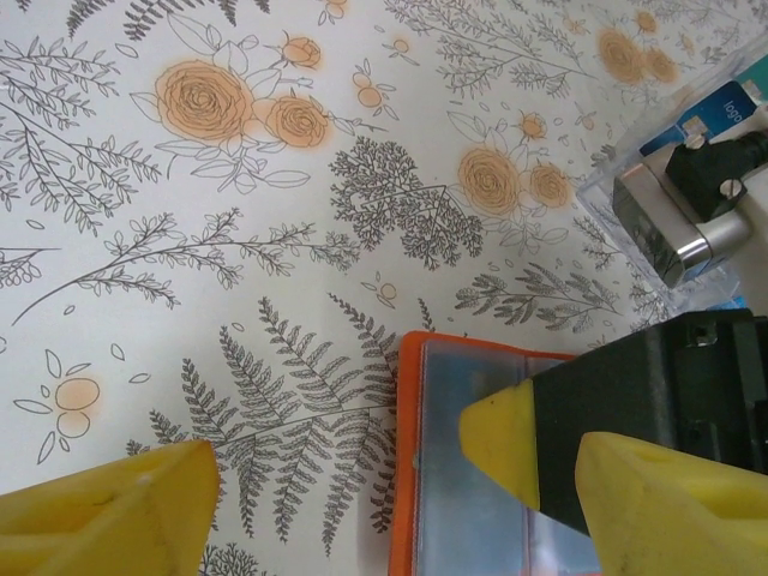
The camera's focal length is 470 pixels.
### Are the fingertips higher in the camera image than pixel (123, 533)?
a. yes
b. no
a

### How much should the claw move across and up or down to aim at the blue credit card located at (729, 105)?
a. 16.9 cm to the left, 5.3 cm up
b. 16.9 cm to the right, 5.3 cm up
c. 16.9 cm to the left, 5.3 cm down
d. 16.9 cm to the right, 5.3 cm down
b

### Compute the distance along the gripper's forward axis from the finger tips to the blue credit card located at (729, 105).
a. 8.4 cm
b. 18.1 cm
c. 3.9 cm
b

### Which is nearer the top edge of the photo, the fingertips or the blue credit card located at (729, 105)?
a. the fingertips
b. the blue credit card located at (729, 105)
b

